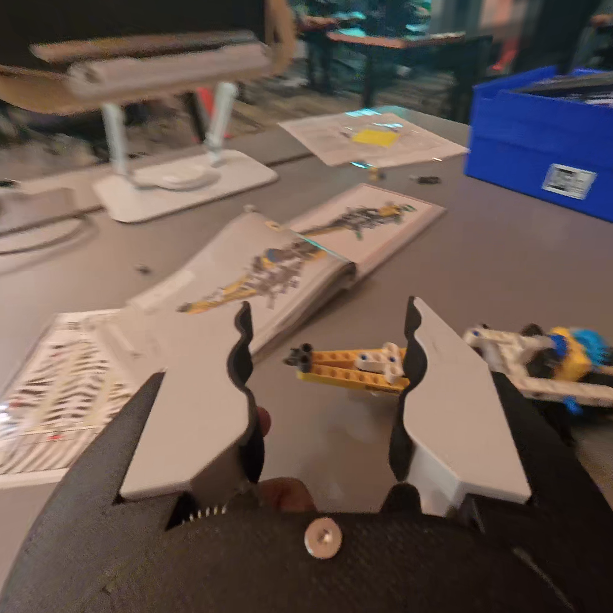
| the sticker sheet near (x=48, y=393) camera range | 224 millimeters. |
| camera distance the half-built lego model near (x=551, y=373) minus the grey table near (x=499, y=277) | -124 millimeters. |
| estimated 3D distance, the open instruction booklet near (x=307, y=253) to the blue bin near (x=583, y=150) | 325 millimeters. |
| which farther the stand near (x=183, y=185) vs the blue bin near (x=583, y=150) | The stand. |
